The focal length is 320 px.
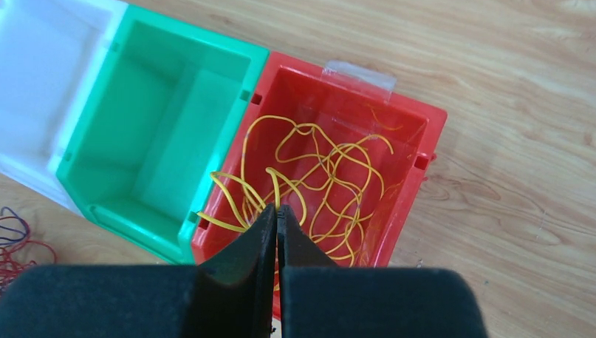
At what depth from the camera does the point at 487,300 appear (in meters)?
0.246

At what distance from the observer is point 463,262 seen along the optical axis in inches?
9.89

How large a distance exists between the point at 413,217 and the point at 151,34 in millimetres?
253

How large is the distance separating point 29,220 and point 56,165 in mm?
152

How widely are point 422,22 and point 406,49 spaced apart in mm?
27

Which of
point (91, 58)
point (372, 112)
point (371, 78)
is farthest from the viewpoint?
point (91, 58)

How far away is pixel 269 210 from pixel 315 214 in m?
0.141

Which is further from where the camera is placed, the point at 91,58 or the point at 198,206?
the point at 91,58

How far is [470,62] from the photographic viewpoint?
0.868ft

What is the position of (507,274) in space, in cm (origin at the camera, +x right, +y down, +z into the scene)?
(16.1, 8.2, 24.5)

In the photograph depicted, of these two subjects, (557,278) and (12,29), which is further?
(12,29)

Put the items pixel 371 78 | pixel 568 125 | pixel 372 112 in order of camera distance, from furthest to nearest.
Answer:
pixel 568 125 → pixel 372 112 → pixel 371 78

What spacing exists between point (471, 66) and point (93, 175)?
0.324 meters

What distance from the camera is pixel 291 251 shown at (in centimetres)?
8.8

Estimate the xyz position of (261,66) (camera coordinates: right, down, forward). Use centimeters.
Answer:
(-2.5, -6.9, 21.3)

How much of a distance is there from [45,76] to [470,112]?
1.289 ft

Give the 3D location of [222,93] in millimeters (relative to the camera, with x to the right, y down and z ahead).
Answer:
(-71, -71, 299)

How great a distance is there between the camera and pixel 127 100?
0.845 feet

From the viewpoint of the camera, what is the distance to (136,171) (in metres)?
0.300

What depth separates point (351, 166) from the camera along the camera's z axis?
10.48 inches

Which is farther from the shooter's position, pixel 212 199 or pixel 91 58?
pixel 91 58

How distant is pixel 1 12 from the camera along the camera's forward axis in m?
0.258

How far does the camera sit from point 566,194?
0.243m
